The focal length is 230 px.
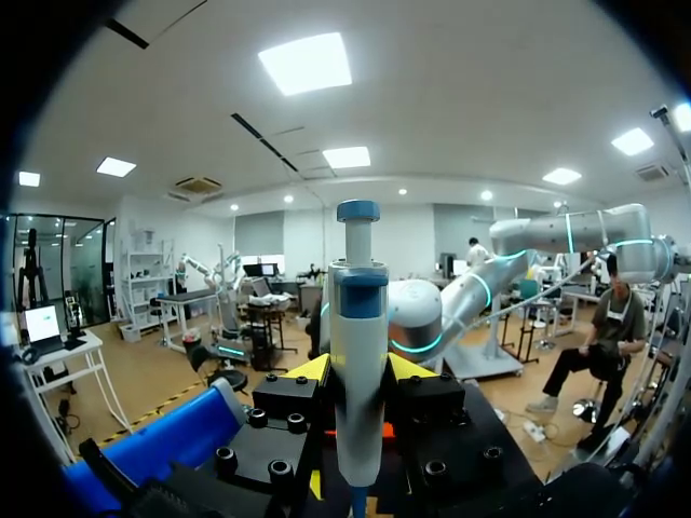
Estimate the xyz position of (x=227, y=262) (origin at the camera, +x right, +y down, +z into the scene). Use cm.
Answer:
(-191.8, -11.4, 302.2)

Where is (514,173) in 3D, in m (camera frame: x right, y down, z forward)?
(2.630, -1.623, 2.905)

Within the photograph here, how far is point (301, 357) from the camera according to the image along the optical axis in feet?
8.60

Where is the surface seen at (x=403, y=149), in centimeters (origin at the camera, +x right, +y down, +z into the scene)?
(62.0, -160.9, 270.4)

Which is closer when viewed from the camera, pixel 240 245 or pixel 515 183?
pixel 515 183

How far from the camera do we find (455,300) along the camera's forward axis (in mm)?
450

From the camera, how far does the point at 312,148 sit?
260.6 cm

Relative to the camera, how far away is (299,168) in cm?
325.9

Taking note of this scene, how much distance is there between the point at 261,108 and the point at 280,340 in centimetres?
292.6

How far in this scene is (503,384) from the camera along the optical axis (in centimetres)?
166.2

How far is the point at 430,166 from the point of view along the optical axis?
321.6 centimetres

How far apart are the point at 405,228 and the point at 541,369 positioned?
165.58 inches

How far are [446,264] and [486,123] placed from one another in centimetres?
352.5

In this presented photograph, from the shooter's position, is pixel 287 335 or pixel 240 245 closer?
pixel 287 335

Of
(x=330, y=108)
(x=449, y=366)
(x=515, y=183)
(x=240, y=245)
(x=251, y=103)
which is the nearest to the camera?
(x=251, y=103)

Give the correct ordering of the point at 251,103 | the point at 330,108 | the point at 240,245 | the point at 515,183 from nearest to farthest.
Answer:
the point at 251,103 < the point at 330,108 < the point at 515,183 < the point at 240,245

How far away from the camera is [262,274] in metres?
5.49

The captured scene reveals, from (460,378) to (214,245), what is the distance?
5.93 m

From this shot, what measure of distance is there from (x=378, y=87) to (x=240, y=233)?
18.049 feet

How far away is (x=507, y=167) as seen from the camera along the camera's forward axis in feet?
9.09

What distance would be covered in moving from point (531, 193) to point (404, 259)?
3386 mm

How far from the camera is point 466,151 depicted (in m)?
2.55

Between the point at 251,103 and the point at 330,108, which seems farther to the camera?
the point at 330,108
